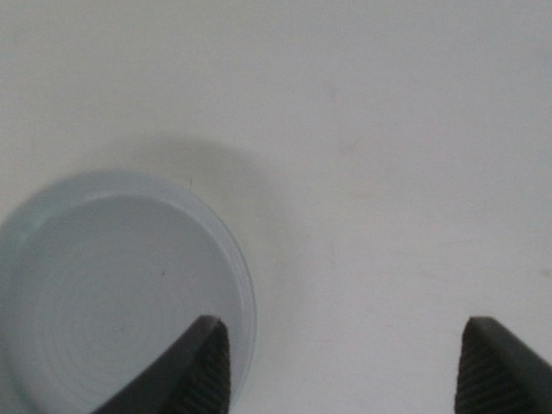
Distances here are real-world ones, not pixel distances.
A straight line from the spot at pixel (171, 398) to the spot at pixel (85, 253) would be 32.6 centimetres long.
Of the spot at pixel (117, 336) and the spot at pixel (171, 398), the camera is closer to the spot at pixel (171, 398).
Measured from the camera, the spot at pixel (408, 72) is 36.7 centimetres away.
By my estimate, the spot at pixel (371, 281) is 35.3 centimetres from the camera.
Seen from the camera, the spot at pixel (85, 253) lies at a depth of 39.2 centimetres.
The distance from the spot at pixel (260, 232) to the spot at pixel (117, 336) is 11.1 centimetres.
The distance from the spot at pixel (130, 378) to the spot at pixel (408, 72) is 25.5 centimetres.
